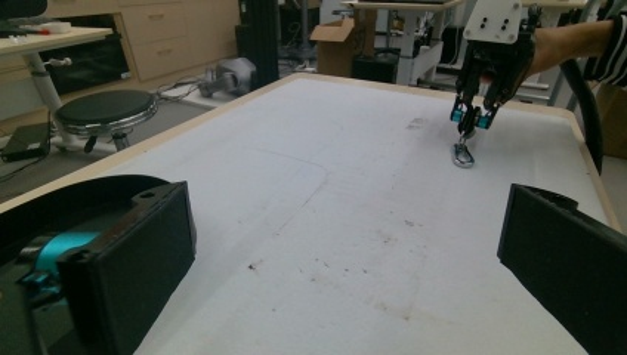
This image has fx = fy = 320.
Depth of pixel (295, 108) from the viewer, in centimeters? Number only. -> 54.8
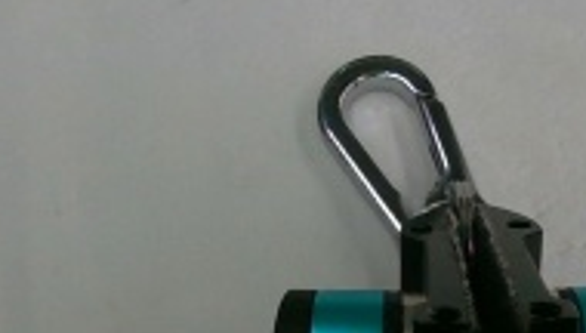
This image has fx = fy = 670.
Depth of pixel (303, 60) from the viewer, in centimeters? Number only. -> 13.9
